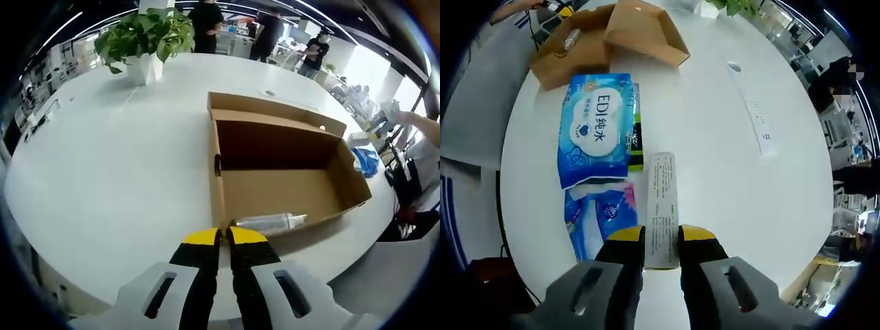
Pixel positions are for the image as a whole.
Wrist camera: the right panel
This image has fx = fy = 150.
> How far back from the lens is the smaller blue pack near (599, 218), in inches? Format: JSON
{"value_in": 5.2}
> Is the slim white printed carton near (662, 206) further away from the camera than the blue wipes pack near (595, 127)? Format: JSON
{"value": false}
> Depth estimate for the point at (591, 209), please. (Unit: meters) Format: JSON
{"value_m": 0.137}
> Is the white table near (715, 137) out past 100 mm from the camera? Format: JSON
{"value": true}
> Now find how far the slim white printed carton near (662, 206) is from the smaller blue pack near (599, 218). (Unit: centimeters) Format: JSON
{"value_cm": 6.9}
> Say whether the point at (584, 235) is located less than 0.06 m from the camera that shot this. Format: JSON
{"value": false}
